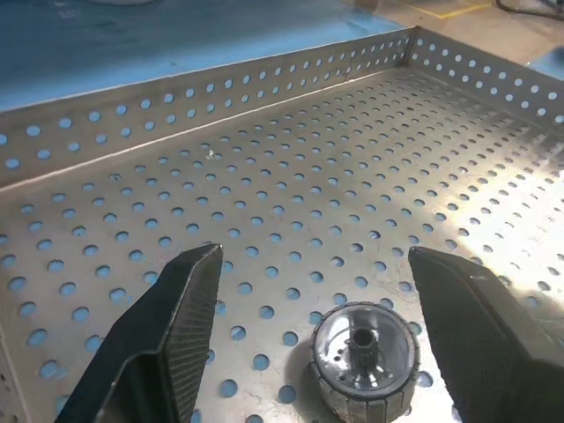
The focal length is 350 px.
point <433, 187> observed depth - 22.1 centimetres
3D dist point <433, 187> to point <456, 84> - 17.8 centimetres
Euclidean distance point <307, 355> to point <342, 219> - 8.0 centimetres
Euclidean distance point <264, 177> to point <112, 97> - 9.5 centimetres
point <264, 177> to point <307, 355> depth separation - 7.3 centimetres
